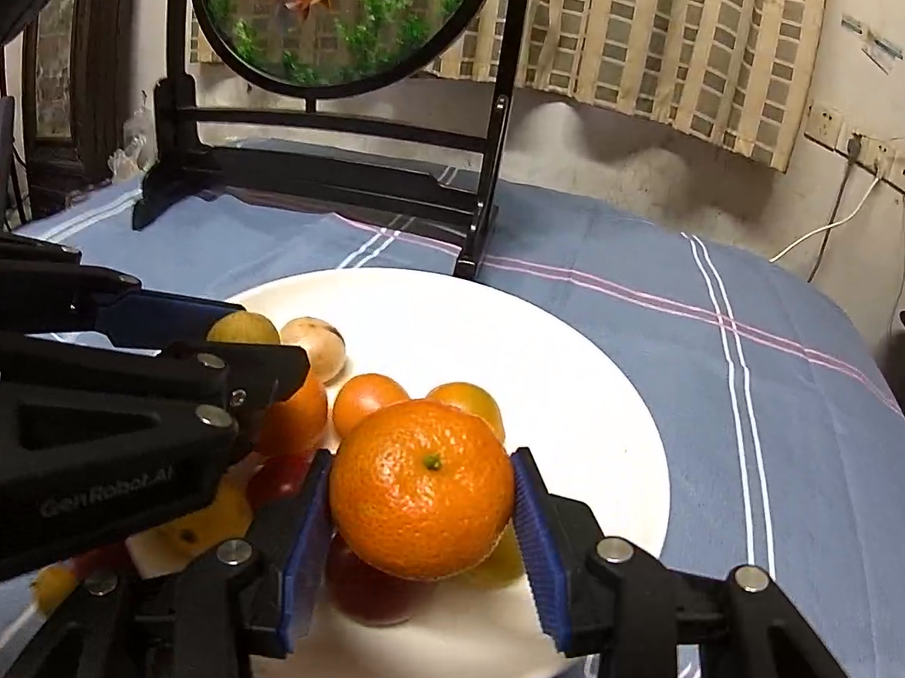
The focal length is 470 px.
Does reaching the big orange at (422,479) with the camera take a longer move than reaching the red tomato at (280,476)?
No
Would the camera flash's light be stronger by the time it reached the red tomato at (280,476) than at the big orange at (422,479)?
No
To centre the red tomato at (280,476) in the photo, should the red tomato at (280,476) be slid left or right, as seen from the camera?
Right
